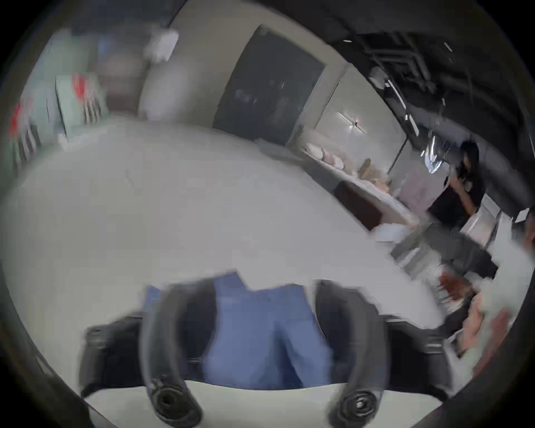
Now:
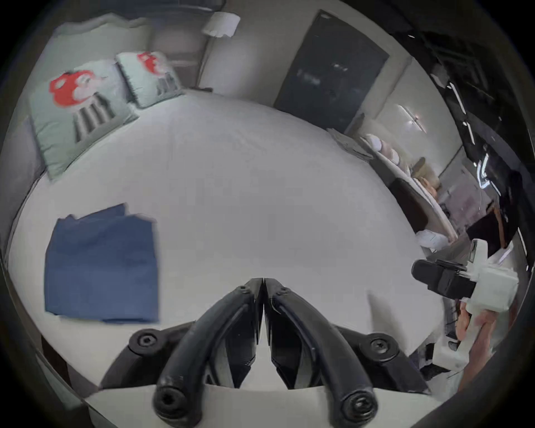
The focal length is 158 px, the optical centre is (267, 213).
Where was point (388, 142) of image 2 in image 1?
[329, 149]
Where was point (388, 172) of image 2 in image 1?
[332, 178]
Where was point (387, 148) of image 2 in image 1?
[329, 156]
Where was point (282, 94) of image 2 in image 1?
[220, 114]
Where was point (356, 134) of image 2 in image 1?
[296, 146]
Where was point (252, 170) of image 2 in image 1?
[132, 185]
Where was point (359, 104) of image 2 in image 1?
[297, 116]
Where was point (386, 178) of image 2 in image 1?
[329, 185]
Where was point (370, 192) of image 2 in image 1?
[295, 194]
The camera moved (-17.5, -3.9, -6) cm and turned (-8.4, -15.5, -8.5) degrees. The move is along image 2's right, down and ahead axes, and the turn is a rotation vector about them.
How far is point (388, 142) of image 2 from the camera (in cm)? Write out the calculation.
Same point in image 1: (329, 149)
Lens distortion: too large to triangulate
Estimated depth ≈ 235.5 cm
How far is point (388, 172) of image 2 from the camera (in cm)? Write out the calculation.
Same point in image 1: (332, 178)
Lens distortion: too large to triangulate
Estimated depth ≈ 165.5 cm
